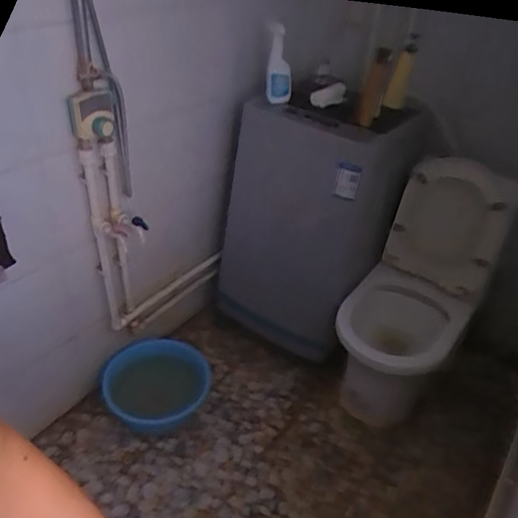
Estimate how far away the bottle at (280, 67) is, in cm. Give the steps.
Endpoints: (278, 22), (278, 104)
Physical span ≈ 23.1 cm
Span in pixels = 104 − 22 = 82 px
Focal length ≈ 500 px
Distance from the camera = focal length × physical span ÷ span in pixels = 500 × 23.1 ÷ 82 = 140.9 cm
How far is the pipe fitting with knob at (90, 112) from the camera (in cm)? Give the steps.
Endpoints: (90, 91), (90, 140)
Physical span ≈ 12.1 cm
Span in pixels = 140 − 91 = 49 px
Distance from the camera = focal length × physical span ÷ span in pixels = 500 × 12.1 ÷ 49 = 123.5 cm
